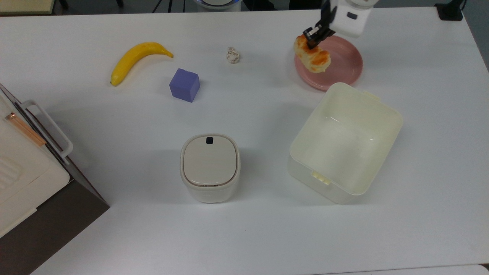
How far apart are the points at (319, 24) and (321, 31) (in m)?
0.015
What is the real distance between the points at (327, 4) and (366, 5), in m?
0.094
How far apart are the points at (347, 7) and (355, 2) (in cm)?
1.6
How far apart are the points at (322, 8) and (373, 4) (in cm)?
11.6
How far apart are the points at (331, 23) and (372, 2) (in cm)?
8.3
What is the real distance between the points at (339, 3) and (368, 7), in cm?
5.9
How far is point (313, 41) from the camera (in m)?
0.811
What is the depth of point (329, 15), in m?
0.725
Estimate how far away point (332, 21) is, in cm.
67.1
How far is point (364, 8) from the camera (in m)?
0.666
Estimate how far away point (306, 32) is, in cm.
77.9
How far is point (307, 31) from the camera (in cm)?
77.8
